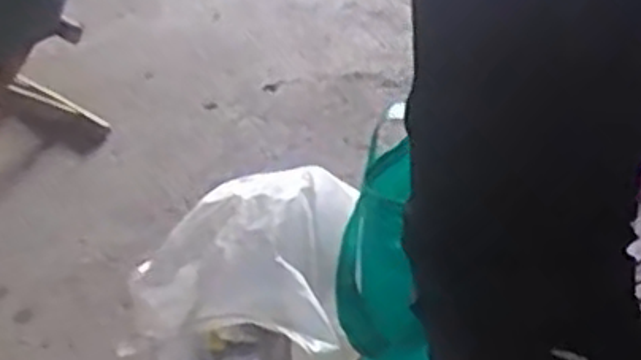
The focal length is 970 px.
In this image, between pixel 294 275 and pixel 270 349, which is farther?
pixel 270 349

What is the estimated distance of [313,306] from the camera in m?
0.897

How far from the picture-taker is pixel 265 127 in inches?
61.04

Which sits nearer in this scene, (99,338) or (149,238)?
(99,338)

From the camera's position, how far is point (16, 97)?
1.839 meters

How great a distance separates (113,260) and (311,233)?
0.418 metres

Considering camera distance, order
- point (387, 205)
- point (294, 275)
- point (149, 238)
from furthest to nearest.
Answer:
point (149, 238) > point (294, 275) > point (387, 205)

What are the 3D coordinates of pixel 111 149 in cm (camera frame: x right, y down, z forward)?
(-34.3, -4.9, 163.3)

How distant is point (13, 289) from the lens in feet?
4.170

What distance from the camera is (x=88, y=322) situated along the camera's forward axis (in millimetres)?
1185

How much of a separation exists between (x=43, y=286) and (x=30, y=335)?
11.0cm

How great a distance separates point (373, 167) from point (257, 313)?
294mm

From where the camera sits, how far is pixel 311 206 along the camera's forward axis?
1.015 m

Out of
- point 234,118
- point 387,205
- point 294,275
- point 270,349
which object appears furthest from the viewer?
point 234,118

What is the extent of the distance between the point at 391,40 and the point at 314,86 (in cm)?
16.6

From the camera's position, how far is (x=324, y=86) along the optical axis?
1635mm

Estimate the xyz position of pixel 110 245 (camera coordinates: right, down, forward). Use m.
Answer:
(-0.287, 0.089, 1.347)

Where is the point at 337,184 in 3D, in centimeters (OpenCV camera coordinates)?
(1.8, 0.5, 107.1)

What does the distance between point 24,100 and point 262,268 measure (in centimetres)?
108.7

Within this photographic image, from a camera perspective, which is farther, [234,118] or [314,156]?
[234,118]

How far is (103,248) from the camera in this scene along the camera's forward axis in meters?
1.348

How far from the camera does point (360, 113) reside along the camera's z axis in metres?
1.504
